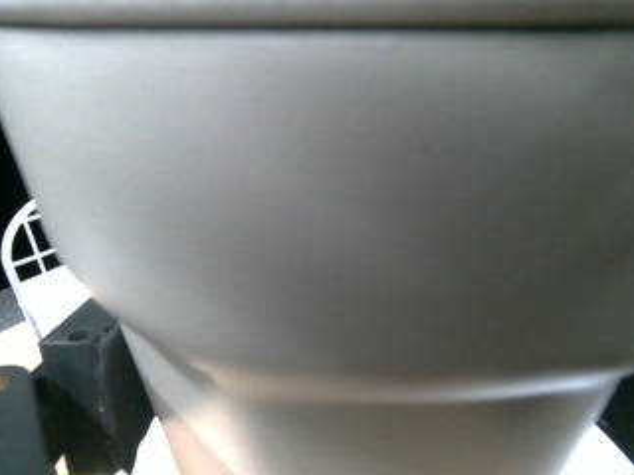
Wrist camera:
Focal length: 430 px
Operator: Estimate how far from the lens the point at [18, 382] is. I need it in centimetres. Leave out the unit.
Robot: 6.5
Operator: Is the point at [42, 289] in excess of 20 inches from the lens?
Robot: nope
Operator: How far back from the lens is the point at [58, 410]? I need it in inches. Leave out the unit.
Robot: 2.7
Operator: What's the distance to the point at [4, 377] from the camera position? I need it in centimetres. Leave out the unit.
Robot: 6.7
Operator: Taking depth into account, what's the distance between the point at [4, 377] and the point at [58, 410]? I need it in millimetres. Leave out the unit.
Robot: 10
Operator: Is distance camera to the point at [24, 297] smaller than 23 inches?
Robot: yep
